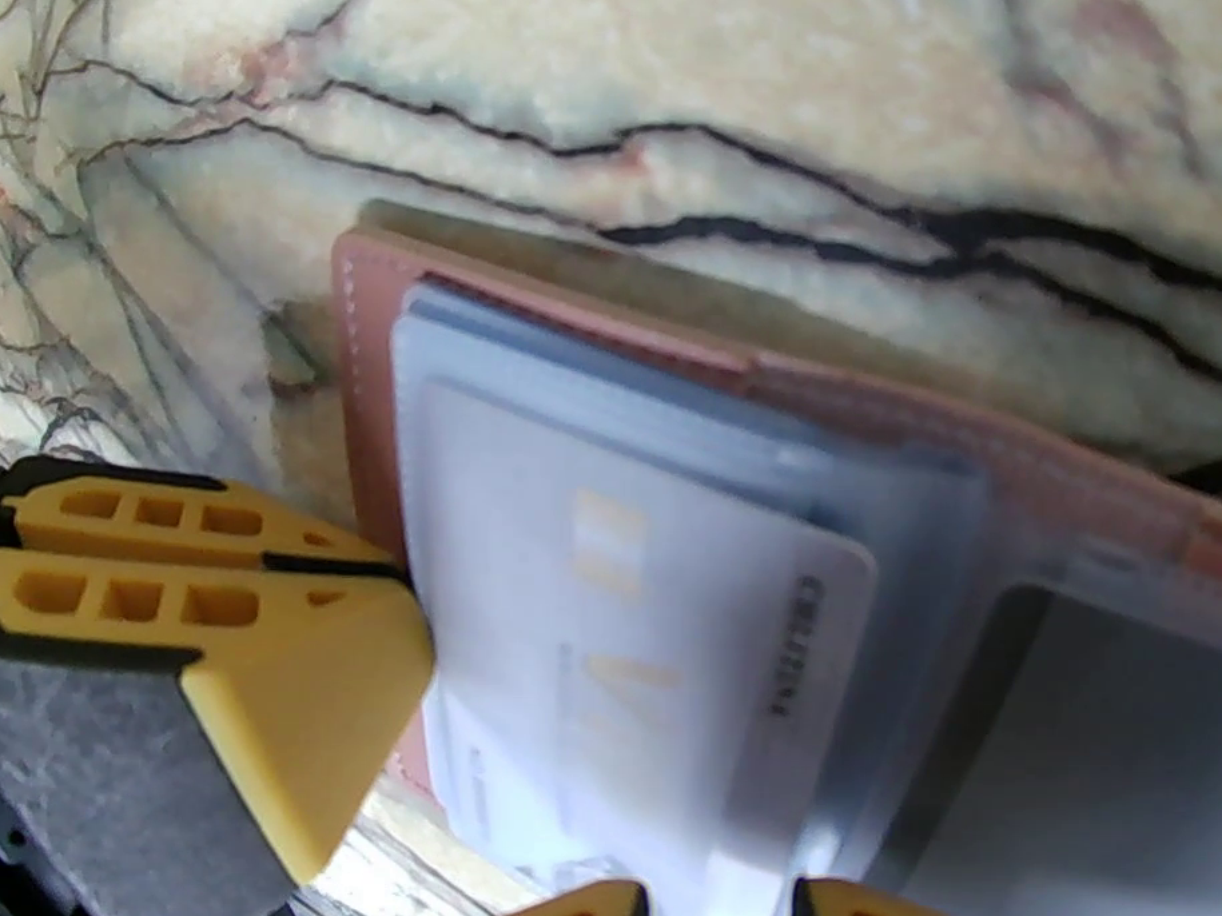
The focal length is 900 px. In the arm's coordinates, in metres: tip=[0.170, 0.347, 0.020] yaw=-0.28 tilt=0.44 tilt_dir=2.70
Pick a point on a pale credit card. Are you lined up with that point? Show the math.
Pale credit card: at (652, 617)
Where the gripper would land: (775, 804)
Error right in the picture ≈ -0.016 m
Error up in the picture ≈ 0.022 m
Picture right, in the arm's axes = (cos(yaw), sin(yaw)) = (cos(-0.28), sin(-0.28)) = (0.961, -0.276)
Picture up, in the arm's axes = (-sin(yaw), cos(yaw)) = (0.276, 0.961)
Move = error right × picture right + error up × picture up = -0.016 × (0.961, -0.276) + 0.022 × (0.276, 0.961) = (-0.009, 0.026) m
Goal = tip + move = (0.170, 0.347) + (-0.009, 0.026) = (0.161, 0.373) m
Length of the move = √((-0.009)² + 0.026²) = 0.028 m
Lined up (within 0.02 m)? 0.028 ≥ 0.02, so no
